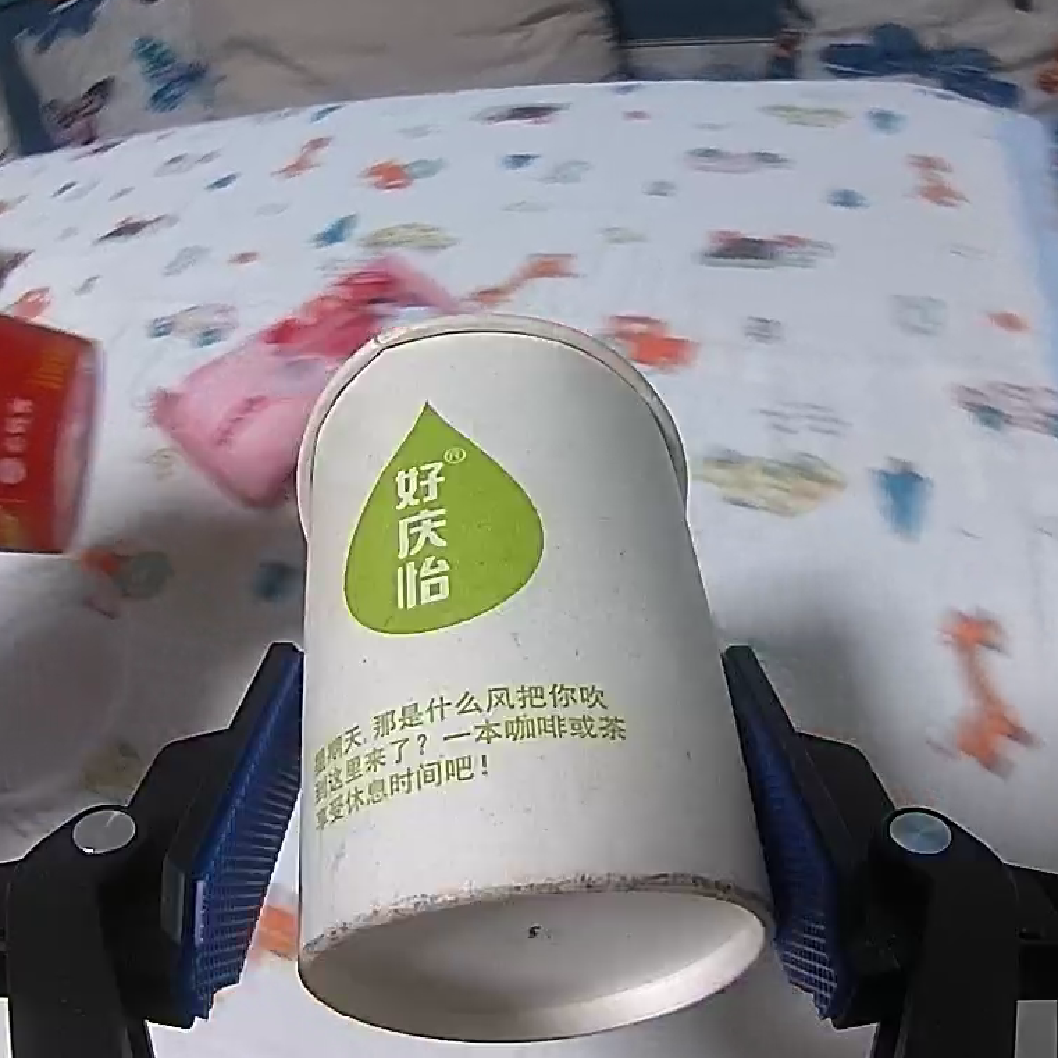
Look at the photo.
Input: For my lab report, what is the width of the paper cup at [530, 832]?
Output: 1.9 inches
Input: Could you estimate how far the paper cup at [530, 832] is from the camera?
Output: 2.8 inches
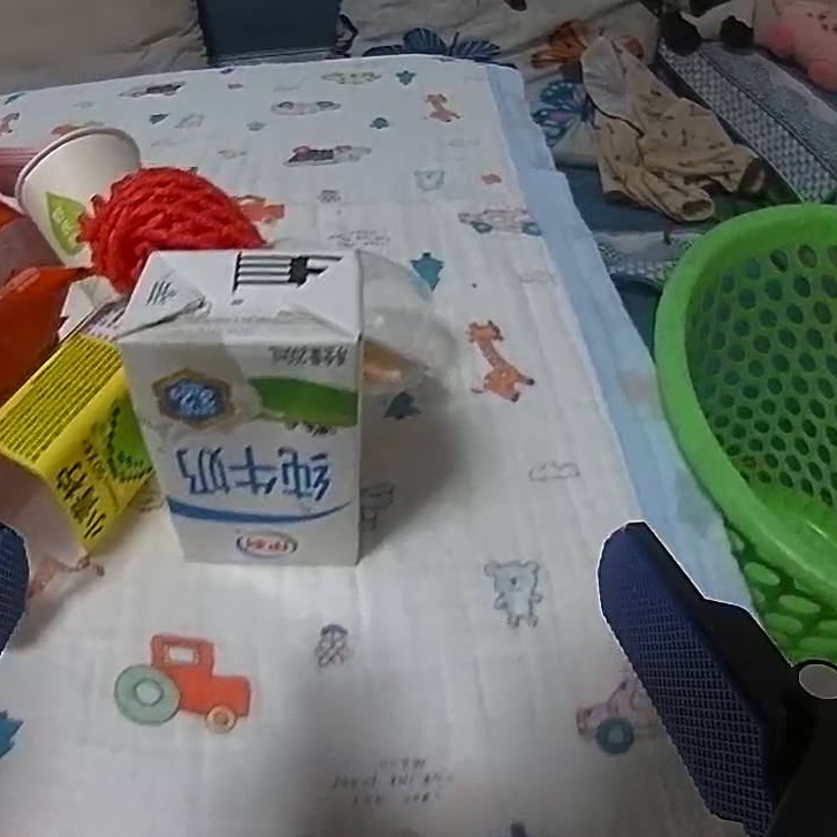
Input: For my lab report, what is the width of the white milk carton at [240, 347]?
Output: 2.5 inches
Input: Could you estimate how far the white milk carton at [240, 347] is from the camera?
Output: 7.1 inches
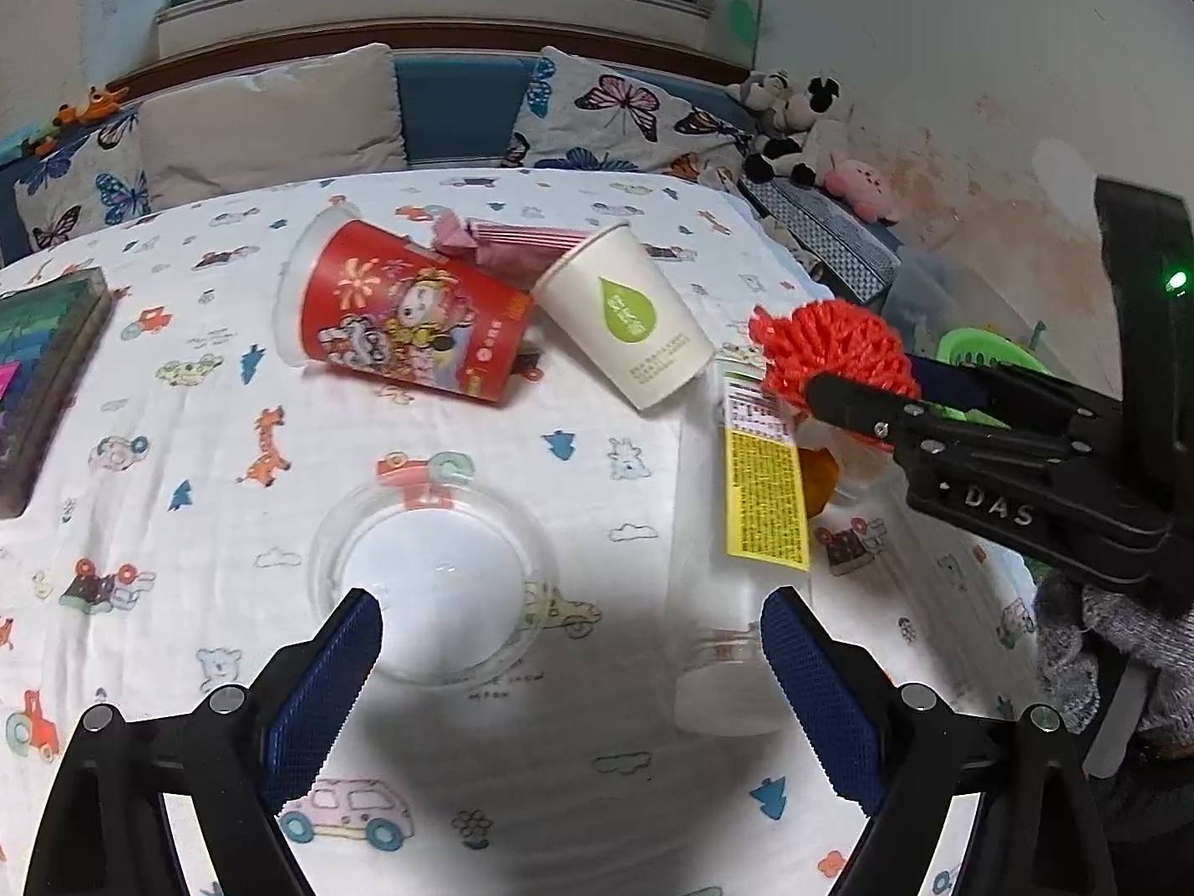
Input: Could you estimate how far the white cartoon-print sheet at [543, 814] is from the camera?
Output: 5.8 inches
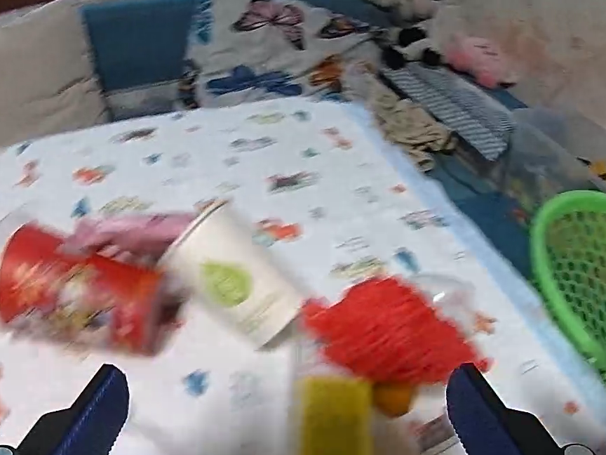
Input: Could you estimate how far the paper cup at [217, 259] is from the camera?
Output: 10.0 inches
